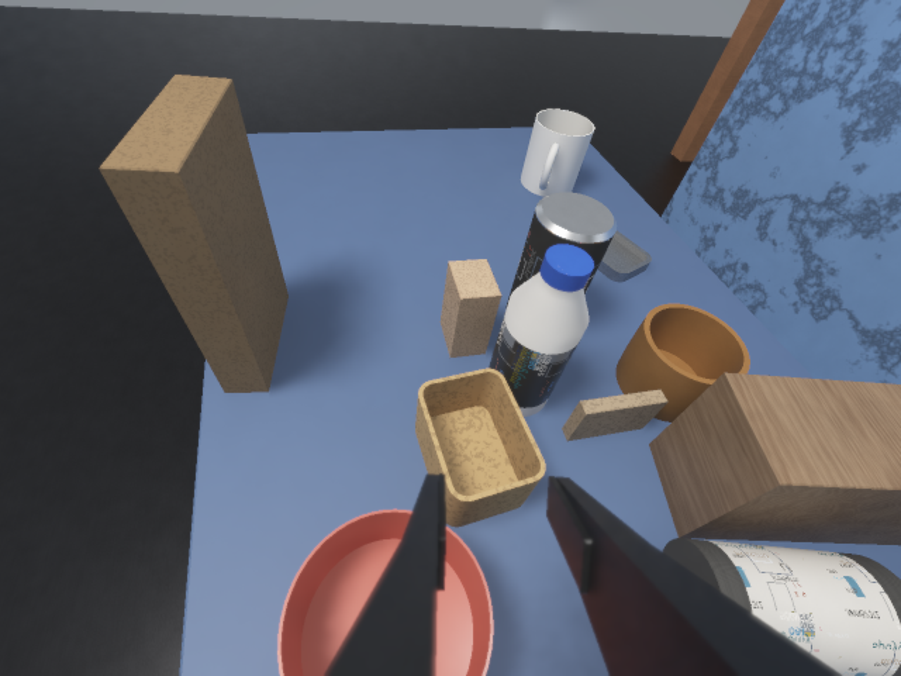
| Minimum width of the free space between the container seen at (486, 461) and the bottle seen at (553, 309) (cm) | 0.6 |
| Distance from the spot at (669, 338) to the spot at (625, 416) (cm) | 11.5 |
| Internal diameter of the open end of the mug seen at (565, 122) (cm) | 7.2 |
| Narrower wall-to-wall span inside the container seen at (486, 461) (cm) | 5.9 |
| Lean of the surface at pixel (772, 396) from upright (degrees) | 90 |
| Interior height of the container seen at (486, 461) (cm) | 5.0 |
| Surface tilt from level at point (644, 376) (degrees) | 89 |
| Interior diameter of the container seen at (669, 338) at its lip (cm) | 7.5 |
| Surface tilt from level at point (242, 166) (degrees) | 90 |
